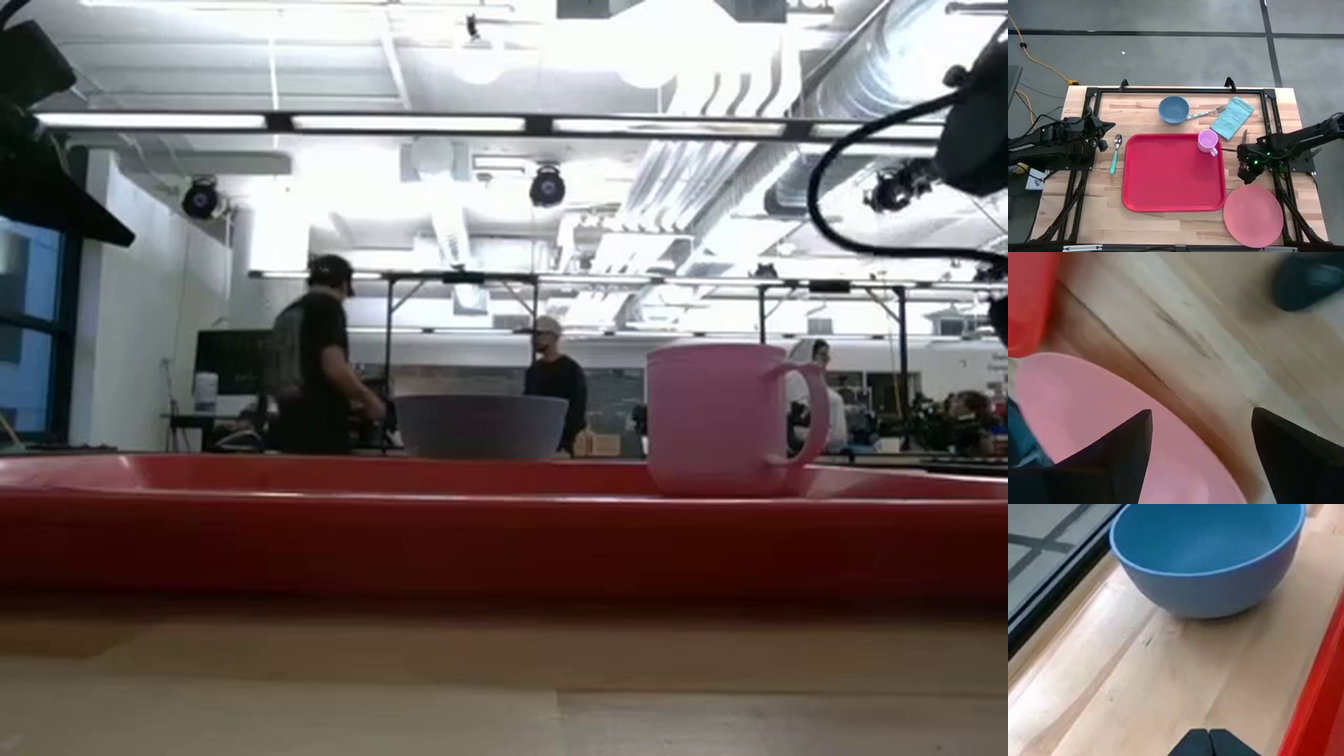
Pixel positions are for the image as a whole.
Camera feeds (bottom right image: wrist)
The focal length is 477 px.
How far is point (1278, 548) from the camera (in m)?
0.328
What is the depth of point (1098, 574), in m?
0.472
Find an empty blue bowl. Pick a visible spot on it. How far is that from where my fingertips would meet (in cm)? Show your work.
Where the fingertips would meet: pixel (1213, 755), depth ~ 11.0 cm
Empty blue bowl: pixel (1208, 539), depth ~ 43.7 cm
Ahead = object depth - fingertip depth = 43.7 - 11.0 = 32.7 cm
Right of the fingertips ~ 2.5 cm
Down from the fingertips ~ -14.1 cm
Distance = sqrt(ahead**2 + right**2 + down**2) = sqrt(32.7**2 + 2.5**2 + (-14.1)**2) = 35.7 cm
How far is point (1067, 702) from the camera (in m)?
0.366
